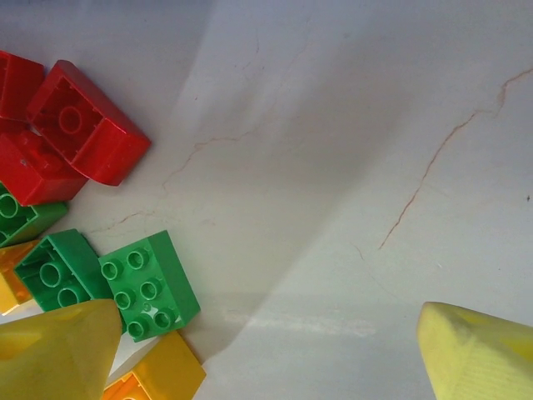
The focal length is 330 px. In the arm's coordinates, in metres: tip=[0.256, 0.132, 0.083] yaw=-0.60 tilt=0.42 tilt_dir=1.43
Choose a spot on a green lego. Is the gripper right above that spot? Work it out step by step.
Green lego: at (156, 302)
Going straight down, the gripper lands at: (296, 255)
Error right in the image ~ -0.067 m
Error up in the image ~ -0.023 m
Image right, in the arm's axes = (cos(yaw), sin(yaw)) = (cos(-0.60), sin(-0.60)) = (0.825, -0.565)
Image up, in the arm's axes = (-sin(yaw), cos(yaw)) = (0.565, 0.825)
Move = error right * image right + error up * image up = -0.067 * (0.825, -0.565) + (-0.023) * (0.565, 0.825) = (-0.068, 0.019) m
Goal = tip + move = (0.256, 0.132) + (-0.068, 0.019) = (0.188, 0.151) m
Length of the move = sqrt((-0.068)**2 + 0.019**2) = 0.071 m
Lined up (within 0.02 m)? 0.071 >= 0.02, so no
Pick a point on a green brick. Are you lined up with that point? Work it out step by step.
Green brick: at (60, 274)
Going straight down, the gripper lands at: (296, 255)
Error right in the image ~ -0.118 m
Error up in the image ~ -0.012 m
Image right, in the arm's axes = (cos(yaw), sin(yaw)) = (cos(-0.60), sin(-0.60)) = (0.825, -0.565)
Image up, in the arm's axes = (-sin(yaw), cos(yaw)) = (0.565, 0.825)
Move = error right * image right + error up * image up = -0.118 * (0.825, -0.565) + (-0.012) * (0.565, 0.825) = (-0.104, 0.057) m
Goal = tip + move = (0.256, 0.132) + (-0.104, 0.057) = (0.152, 0.189) m
Length of the move = sqrt((-0.104)**2 + 0.057**2) = 0.119 m
Lined up (within 0.02 m)? 0.119 >= 0.02, so no
